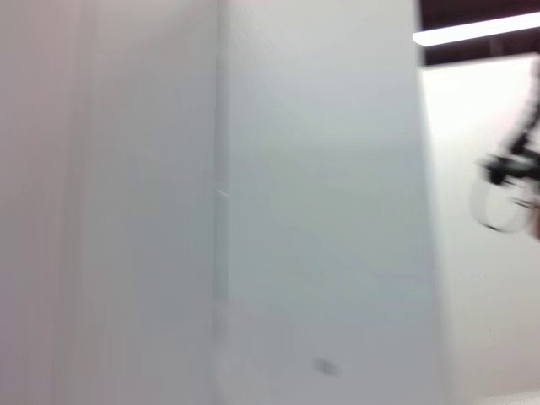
Please tell me the depth of the blurred pale wall at pixel (254, 203) as seen from the camera. (Unit: millimeters) Answer in JSON. Answer: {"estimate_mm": 955}
Let me know the depth of the point at (141, 369). (Unit: millimeters) Answer in JSON. Answer: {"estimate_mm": 757}
Please report the distance between the lens and the point at (129, 69). (Unit: millimeters) Answer in JSON. Answer: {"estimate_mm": 793}
Estimate how far from the lens the point at (197, 133) is. (Unit: millimeters) Answer in JSON. Answer: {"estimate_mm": 977}
Has the point at (370, 159) got more than 400 millimetres of space between it and the camera? Answer in JSON. Answer: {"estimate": true}
